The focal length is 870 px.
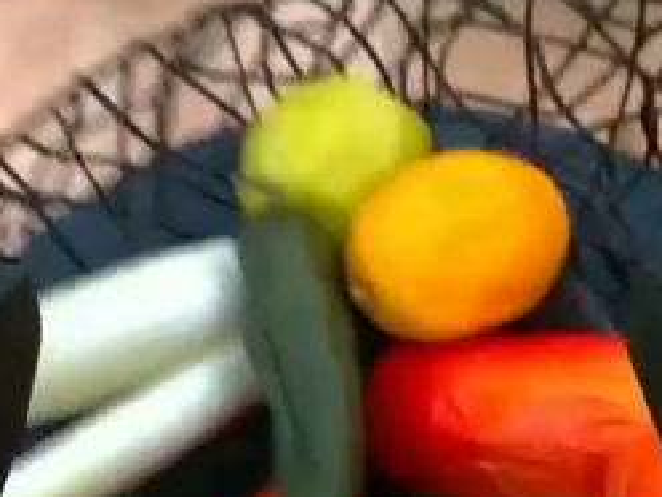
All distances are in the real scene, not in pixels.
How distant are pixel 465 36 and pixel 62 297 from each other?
292 mm

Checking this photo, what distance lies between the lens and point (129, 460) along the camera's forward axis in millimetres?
245

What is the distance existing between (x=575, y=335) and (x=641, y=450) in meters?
0.047

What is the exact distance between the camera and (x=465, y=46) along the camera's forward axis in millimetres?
465

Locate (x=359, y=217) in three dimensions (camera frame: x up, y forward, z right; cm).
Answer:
(1.1, 29.2, 0.9)

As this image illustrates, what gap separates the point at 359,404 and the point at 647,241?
0.499ft

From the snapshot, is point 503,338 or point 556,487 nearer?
point 556,487

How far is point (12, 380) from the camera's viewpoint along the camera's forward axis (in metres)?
0.096

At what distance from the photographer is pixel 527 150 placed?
362 millimetres

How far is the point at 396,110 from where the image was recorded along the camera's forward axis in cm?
31.9

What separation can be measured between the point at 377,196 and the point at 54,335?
114mm

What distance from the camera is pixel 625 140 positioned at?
1.321 ft

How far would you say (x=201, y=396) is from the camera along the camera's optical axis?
0.880 feet

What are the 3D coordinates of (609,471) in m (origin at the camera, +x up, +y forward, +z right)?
(-0.059, 0.244, 0.073)

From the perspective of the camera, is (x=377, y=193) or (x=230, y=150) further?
(x=230, y=150)

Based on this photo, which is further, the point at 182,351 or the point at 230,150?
the point at 230,150

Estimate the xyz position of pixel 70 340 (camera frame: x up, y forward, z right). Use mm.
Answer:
(-26, 246, -75)

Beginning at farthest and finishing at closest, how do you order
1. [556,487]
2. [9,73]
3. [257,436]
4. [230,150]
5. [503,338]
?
[9,73], [230,150], [257,436], [503,338], [556,487]

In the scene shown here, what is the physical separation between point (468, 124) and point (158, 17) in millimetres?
245

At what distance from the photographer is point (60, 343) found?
0.244m

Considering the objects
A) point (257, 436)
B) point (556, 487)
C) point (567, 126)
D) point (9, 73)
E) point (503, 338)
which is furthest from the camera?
point (9, 73)

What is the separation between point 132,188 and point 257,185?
70 mm

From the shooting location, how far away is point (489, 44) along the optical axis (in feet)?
1.523
